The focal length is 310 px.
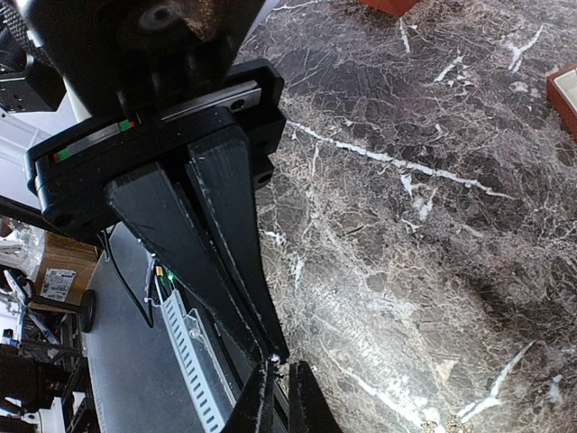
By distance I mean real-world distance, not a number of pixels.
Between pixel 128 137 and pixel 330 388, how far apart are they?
0.23m

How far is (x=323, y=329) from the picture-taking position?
243 mm

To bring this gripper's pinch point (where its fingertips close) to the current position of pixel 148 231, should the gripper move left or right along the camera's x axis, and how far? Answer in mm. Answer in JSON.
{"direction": "left", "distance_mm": 39}

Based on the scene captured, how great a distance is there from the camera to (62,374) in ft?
7.04

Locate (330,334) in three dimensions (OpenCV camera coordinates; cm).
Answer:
(4.1, 9.5, 23.7)

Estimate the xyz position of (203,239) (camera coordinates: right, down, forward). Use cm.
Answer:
(-2.3, 0.7, 9.0)

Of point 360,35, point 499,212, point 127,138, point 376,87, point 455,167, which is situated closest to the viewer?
point 127,138

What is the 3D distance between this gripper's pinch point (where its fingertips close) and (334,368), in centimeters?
15.3

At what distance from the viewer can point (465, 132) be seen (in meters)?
0.21

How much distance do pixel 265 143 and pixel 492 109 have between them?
0.639 ft

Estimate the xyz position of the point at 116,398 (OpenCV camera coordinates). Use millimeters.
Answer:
(-297, 329, 442)

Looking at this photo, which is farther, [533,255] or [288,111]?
[288,111]

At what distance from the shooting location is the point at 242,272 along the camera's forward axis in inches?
3.71

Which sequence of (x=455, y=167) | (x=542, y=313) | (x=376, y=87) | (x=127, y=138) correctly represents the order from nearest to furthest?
(x=127, y=138) → (x=542, y=313) → (x=455, y=167) → (x=376, y=87)

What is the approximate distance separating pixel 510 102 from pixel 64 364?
3743 mm

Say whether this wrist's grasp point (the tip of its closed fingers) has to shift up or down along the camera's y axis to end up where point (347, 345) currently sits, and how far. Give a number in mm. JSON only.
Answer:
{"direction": "down", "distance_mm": 49}

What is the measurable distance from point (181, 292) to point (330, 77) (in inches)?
13.05

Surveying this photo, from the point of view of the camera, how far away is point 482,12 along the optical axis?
0.714ft

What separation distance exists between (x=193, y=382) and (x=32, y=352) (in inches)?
128.92

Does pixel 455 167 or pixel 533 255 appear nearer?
pixel 533 255

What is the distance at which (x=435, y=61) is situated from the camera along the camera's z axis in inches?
9.61

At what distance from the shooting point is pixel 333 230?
0.883 ft

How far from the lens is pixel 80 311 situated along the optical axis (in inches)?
25.75

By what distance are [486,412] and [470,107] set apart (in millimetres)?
228

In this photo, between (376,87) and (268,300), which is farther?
(376,87)

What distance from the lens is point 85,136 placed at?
87 millimetres

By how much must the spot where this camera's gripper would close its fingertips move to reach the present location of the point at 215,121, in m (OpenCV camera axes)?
(-0.021, -0.083, 0.001)
